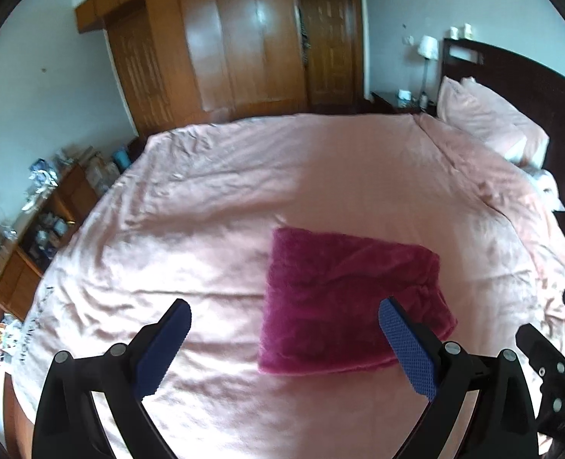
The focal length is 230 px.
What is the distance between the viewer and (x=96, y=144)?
85.80 inches

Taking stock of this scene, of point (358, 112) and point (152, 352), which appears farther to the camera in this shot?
point (358, 112)

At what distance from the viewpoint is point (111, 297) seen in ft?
1.50

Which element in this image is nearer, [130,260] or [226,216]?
[130,260]

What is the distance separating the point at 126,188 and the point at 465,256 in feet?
4.05

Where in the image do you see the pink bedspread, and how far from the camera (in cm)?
[196,210], 69.0 cm

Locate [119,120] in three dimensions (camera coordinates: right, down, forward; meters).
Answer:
(-2.400, -1.609, 2.550)

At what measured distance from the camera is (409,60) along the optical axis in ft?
4.67

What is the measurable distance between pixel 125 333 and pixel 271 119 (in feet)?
4.11

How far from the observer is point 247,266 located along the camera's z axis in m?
0.48

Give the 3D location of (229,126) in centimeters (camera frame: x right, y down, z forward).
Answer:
(-32.1, -61.8, 127.9)

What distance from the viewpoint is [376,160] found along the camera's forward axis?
83.2 cm

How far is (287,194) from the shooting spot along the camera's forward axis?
695 mm

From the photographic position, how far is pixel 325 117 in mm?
1222

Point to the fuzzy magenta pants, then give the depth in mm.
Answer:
[349,297], 324 mm

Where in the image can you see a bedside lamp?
[427,50]

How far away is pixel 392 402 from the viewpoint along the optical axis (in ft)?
0.86

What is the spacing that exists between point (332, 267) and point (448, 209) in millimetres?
431

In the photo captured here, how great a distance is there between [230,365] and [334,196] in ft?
1.70
